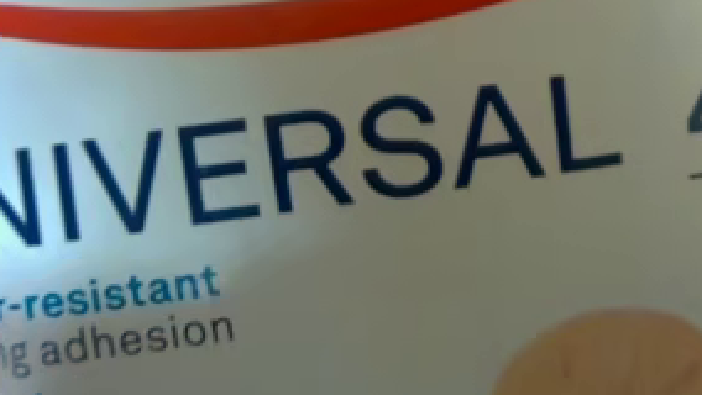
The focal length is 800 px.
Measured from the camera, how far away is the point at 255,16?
6.1 cm

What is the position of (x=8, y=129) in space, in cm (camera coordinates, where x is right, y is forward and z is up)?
(-2.5, 6.4, 0.5)

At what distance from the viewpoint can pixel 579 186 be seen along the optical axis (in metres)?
0.06

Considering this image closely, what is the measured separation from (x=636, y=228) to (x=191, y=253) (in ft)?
0.11

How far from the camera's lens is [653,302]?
5.9 centimetres

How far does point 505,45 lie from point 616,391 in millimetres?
28

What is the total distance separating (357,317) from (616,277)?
0.065ft

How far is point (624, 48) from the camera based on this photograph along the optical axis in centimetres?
5.7

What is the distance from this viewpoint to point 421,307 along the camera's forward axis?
2.45 inches

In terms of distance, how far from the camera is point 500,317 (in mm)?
61

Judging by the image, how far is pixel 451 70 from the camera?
6.0 cm

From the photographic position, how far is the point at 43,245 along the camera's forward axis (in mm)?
65

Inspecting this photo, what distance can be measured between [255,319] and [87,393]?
0.046 feet

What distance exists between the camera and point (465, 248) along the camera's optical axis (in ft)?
0.20

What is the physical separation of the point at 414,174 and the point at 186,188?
0.057 ft

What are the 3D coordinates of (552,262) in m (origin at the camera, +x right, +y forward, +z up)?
(0.015, 0.060, -0.005)

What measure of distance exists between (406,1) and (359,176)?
0.01 meters

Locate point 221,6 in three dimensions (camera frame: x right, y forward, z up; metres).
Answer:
(-0.010, 0.061, 0.015)
